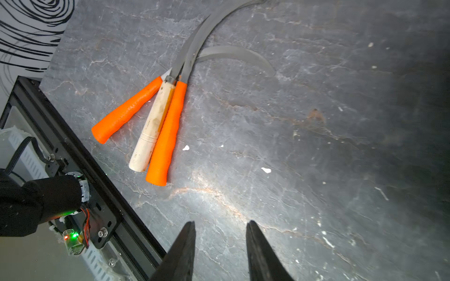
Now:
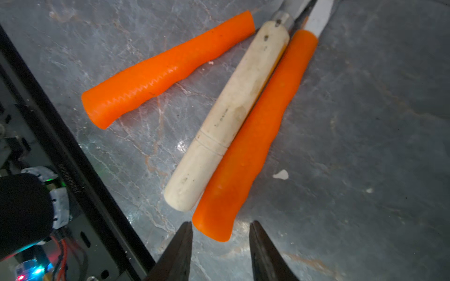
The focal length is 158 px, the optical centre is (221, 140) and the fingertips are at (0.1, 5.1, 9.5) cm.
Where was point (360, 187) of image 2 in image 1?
[218, 145]
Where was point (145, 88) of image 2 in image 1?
[119, 119]
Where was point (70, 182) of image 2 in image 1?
[89, 177]
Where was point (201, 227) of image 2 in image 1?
[150, 180]
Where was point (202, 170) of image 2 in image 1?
[143, 149]
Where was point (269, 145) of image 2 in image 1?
[175, 134]
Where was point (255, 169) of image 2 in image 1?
[168, 146]
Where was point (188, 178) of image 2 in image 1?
[137, 154]
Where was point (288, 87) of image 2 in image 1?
[176, 106]
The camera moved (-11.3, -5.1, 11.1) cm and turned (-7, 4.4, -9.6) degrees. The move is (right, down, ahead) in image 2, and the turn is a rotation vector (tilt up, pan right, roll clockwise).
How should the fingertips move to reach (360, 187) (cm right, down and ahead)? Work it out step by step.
Same point in image 1: (218, 145)
Lens distortion: small
With the camera's turn undone = (218, 145) rotated by (7, -4.4, 9.6) degrees = (207, 124)
Shift in x = 207 - 360 = -153 px
Pixels from centre = 207 - 221 = -14 px
Depth = (focal length · move right - pixels from centre · move ahead) / shift = (158 · (-11.3) - (-14) · 11.1) / (-153) = (-1785.4 - (-155.4)) / (-153) = -1630 / (-153) = 10.7 cm
Right of the camera ≈ 9.5 cm
Down from the camera ≈ 3.0 cm
Offset = (right, down, depth) - fingertips = (9.5, 3.0, 10.7) - (0.1, 5.1, 9.5) = (9.4, -2.1, 1.2) cm
Between the fingers? no
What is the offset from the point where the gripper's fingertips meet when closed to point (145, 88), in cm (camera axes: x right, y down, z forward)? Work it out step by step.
Same point in image 1: (119, 119)
Lens distortion: small
With the camera's turn undone = (119, 119) rotated by (7, -4.4, 9.6) degrees = (104, 78)
Shift in x = 104 - 145 = -41 px
Pixels from centre = 104 - 221 = -117 px
Depth = (focal length · move right - pixels from centre · move ahead) / shift = (158 · (-11.3) - (-117) · 11.1) / (-41) = (-1785.4 - (-1298.7)) / (-41) = -486.7 / (-41) = 11.9 cm
Right of the camera ≈ -5.8 cm
Down from the camera ≈ -3.7 cm
Offset = (right, down, depth) - fingertips = (-5.8, -3.7, 11.9) - (0.1, 5.1, 9.5) = (-5.9, -8.8, 2.4) cm
Between the fingers? no
